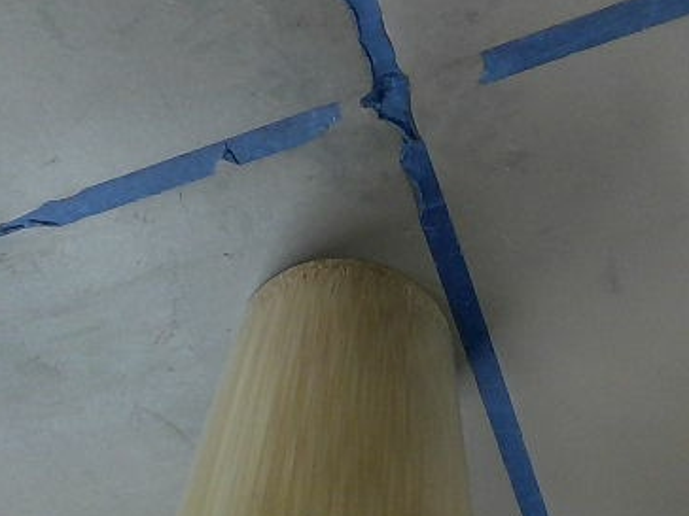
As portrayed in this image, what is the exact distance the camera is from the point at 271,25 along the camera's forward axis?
271mm

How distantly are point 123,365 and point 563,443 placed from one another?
0.570 ft

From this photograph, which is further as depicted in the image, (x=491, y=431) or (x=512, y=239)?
(x=491, y=431)

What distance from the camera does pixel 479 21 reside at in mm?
268

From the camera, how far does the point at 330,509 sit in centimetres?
20.1

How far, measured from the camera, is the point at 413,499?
0.708 feet

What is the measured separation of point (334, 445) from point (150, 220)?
0.403ft

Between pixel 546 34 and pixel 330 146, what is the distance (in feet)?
0.245

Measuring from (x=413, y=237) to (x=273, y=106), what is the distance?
0.215ft

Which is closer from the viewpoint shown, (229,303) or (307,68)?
(307,68)

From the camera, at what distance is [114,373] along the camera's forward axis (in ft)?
1.112

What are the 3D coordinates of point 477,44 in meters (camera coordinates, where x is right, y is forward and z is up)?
(0.040, 0.271, 0.065)

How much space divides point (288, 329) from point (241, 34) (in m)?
0.093

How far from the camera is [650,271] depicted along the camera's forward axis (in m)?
0.304

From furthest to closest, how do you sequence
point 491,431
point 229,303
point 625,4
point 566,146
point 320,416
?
point 491,431 > point 229,303 > point 566,146 > point 625,4 > point 320,416

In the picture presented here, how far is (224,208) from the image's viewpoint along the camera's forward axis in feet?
0.990

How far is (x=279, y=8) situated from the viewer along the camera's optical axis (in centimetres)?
26.9

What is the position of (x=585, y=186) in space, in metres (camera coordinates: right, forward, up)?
(0.079, 0.290, 0.023)

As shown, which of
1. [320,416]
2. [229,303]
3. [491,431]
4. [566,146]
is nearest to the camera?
[320,416]

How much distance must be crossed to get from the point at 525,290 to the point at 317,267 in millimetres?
74

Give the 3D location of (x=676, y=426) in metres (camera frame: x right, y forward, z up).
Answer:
(0.126, 0.334, -0.064)

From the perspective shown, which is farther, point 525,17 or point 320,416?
point 525,17

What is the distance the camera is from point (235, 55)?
0.277 meters
